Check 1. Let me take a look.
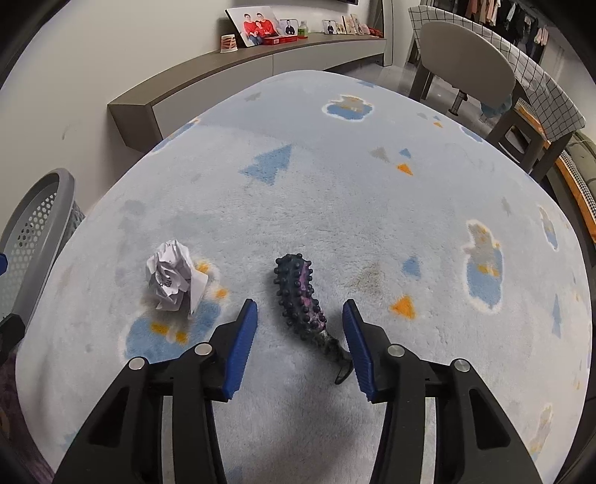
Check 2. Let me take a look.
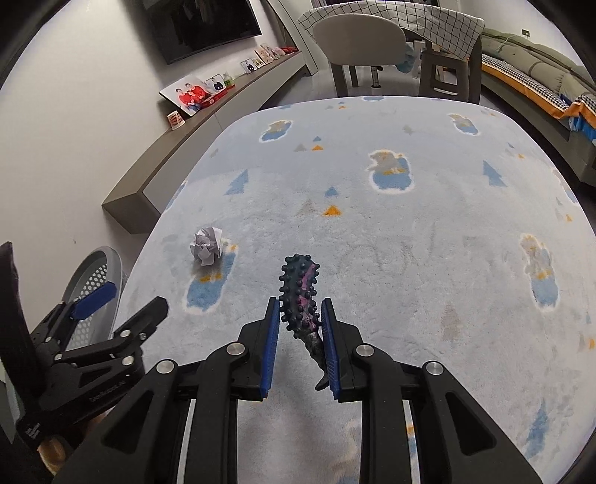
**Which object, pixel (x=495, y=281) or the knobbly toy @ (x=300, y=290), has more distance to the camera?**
Pixel (x=495, y=281) sits farther back.

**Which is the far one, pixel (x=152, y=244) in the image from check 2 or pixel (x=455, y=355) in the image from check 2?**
Pixel (x=152, y=244) in the image from check 2.

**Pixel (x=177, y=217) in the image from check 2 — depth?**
About 303 mm.

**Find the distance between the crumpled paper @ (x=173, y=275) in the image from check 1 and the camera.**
It's about 98 mm away.

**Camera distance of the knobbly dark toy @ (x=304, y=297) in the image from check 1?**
Depth: 118 mm.

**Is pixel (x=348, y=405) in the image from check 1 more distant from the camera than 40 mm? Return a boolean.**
true

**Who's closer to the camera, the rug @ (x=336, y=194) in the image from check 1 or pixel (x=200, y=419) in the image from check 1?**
That would be pixel (x=200, y=419) in the image from check 1.

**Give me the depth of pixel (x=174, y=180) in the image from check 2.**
About 703 mm from the camera.

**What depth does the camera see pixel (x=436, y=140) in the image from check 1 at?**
Somewhere near 230 mm.

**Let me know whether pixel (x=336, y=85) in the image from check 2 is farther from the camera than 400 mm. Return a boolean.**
true

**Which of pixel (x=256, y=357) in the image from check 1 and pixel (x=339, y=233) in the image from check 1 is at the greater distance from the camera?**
It would be pixel (x=339, y=233) in the image from check 1.

